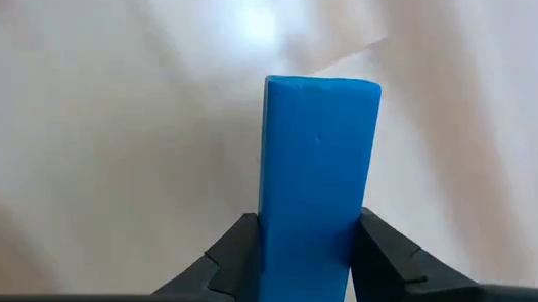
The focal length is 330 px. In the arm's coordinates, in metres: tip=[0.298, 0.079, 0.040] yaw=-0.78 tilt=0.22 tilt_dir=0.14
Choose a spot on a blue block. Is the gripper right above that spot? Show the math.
Blue block: pixel (318, 204)
Spot straight below the gripper: (292, 227)
Error right in the image ≈ 0.003 m
Error up in the image ≈ 0.013 m
Image right, in the arm's axes = (cos(yaw), sin(yaw)) = (cos(-0.78), sin(-0.78)) = (0.711, -0.703)
Image up, in the arm's axes = (-sin(yaw), cos(yaw)) = (0.703, 0.711)
Move = error right × image right + error up × image up = 0.003 × (0.711, -0.703) + 0.013 × (0.703, 0.711) = (0.011, 0.007) m
Goal = tip + move = (0.298, 0.079) + (0.011, 0.007) = (0.309, 0.086) m
Length of the move = √(0.011² + 0.007²) = 0.013 m
Lined up (within 0.02 m)? 0.013 < 0.02, so yes
